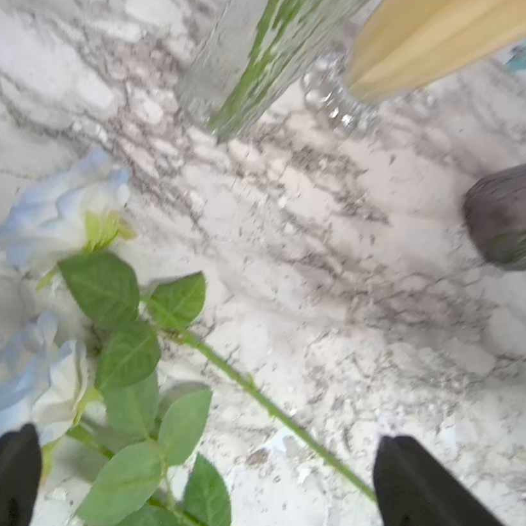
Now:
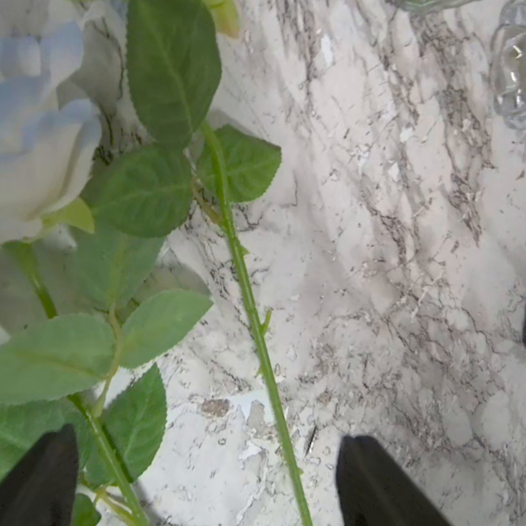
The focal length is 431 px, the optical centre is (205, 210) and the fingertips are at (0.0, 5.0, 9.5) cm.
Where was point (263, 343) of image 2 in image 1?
[264, 396]
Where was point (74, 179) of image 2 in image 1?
[83, 378]
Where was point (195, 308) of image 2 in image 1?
[201, 401]
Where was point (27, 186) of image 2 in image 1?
[61, 397]
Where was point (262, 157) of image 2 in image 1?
[191, 287]
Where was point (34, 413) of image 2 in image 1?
[133, 522]
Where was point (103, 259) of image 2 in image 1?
[124, 408]
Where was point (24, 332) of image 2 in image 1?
[100, 476]
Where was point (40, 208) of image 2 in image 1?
[73, 403]
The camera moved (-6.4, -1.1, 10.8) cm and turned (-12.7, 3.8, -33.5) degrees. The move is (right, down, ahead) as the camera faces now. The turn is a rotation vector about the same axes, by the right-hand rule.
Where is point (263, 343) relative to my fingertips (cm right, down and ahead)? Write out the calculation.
In image 1: (264, 396)
Lens distortion: small
Corrected for the turn = (264, 396) rotated by (12.7, -3.8, 33.5) degrees = (155, 289)
Parallax in x = 155 − 263 = -108 px
Pixels from centre = 155 − 205 = -50 px
Depth = (focal length × move right − pixels from centre × move ahead) / parallax = (431 × (-6.4) − (-50) × 10.8) / (-108) = (-2758.4 − (-540)) / (-108) = -2218.4 / (-108) = 20.5 cm
Right of the camera ≈ 2.8 cm
Down from the camera ≈ 6.0 cm
Offset = (right, down, depth) − fingertips = (2.8, 6.0, 20.5) − (0.0, 5.0, 9.5) = (2.8, 1.0, 11.0) cm
Between the fingers? no
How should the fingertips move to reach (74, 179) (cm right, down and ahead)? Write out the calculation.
In image 1: (83, 378)
Lens distortion: small, but non-square pixels can throw off triangulation
Depth by eye ≈ 11.4 cm
Right of the camera = (x − centre x) × depth / focal length = (74 − 205) × 11.4 / 431 = -3.5 cm
Down from the camera = (y − centre y) × depth / focal length = (179 − 210) × 11.4 / 431 = -0.8 cm
Offset = (right, down, depth) − fingertips = (-3.5, -0.8, 11.4) − (0.0, 5.0, 9.5) = (-3.5, -5.8, 1.9) cm
Between the fingers? no
